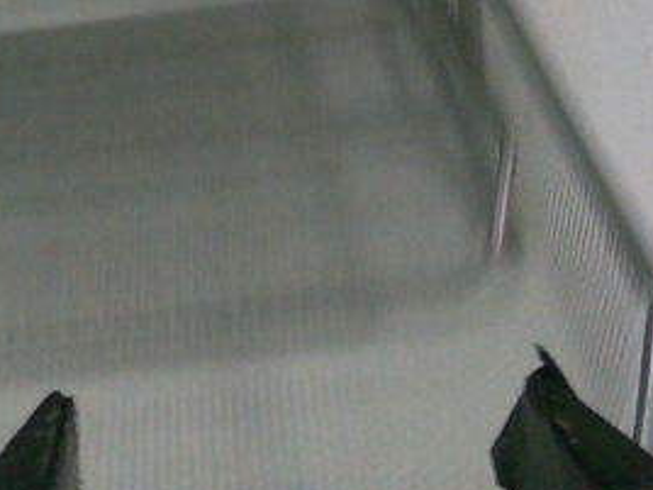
How much distance separates the camera from the point at (383, 249)? I need it in m. Leave out the unit.
=> 0.433
distance the point at (610, 313) and the point at (561, 435)
I need it in m. Leave out the unit.
=> 0.149
If I'm looking through this camera, how far away is the point at (561, 435)? I need it in m. Leave out the unit.
=> 0.092
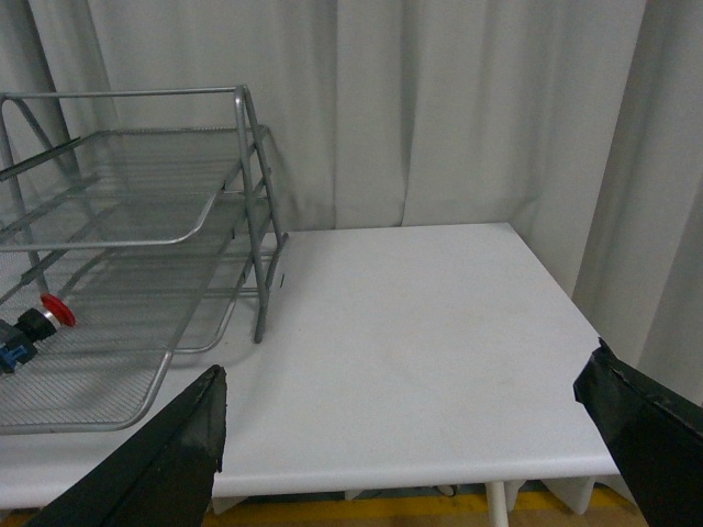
How much distance separates the camera from the point at (256, 389)? I need it in m. Leave out the unit.
=> 0.452
distance the point at (491, 209) and the point at (672, 350)
I need it in m. Leave out the unit.
=> 0.422
If I'm looking through this camera, how far away is the point at (491, 209)? I need it in m. Leave out the unit.
=> 0.760
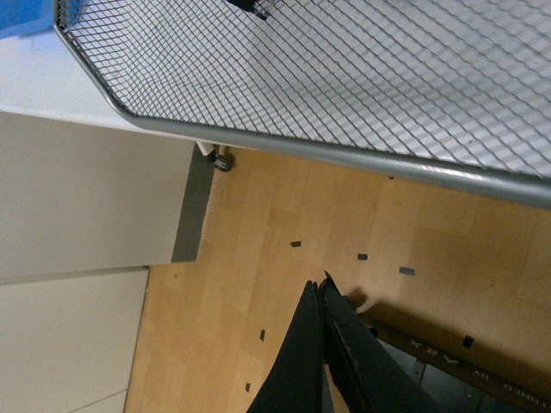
How much distance separates the camera from the point at (241, 218)? I need it in m. Leave out the unit.
=> 1.314
distance the point at (252, 287) and the point at (365, 219)
I need it in m. Leave out the unit.
=> 0.505
If I'm looking through this camera, how far away is the point at (252, 287)? I need it in m. Leave out the unit.
=> 1.268
